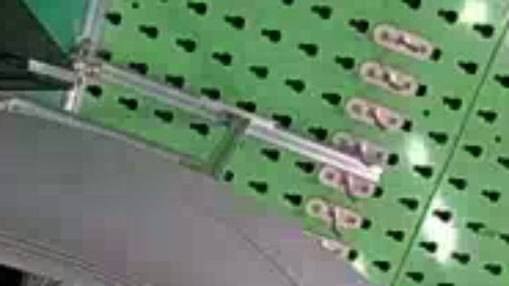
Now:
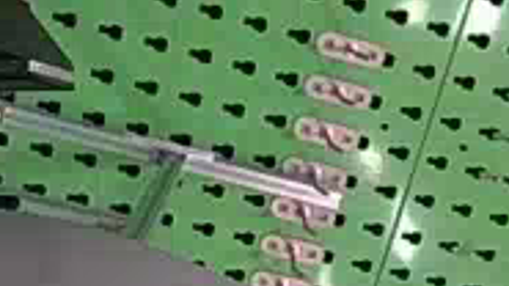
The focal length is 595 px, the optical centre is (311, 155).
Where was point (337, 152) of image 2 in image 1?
[382, 132]
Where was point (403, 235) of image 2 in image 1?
[434, 212]
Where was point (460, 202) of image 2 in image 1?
[490, 188]
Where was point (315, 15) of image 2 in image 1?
[374, 8]
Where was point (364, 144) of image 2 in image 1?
[407, 127]
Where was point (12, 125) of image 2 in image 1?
[107, 80]
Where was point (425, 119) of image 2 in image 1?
[464, 110]
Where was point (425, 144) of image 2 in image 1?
[462, 132]
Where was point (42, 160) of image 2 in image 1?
[128, 113]
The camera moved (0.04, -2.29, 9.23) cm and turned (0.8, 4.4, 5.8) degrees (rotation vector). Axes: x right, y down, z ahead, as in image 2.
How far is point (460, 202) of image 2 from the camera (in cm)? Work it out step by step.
Match in image 1: (490, 188)
Lens distortion: small
Without the rotation = (490, 188) rotated by (-0.8, -4.4, -5.8) degrees = (444, 180)
Parallax in y = 180 − 202 = -22 px
Pixels from centre = 180 − 155 = 25 px
Depth = (focal length × move down − pixels from centre × move ahead) / parallax = (595 × (-2.29) − 25 × 9.23) / (-22) = (-1362.55 − 230.75) / (-22) = -1593.3 / (-22) = 72.4 cm
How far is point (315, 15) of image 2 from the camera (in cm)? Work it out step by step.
Match in image 1: (374, 8)
Lens distortion: small
Without the rotation = (374, 8) rotated by (-0.8, -4.4, -5.8) degrees = (313, 14)
Parallax in x = 313 − 315 = -2 px, too small to triangulate
Depth by eye ≈ 65.4 cm
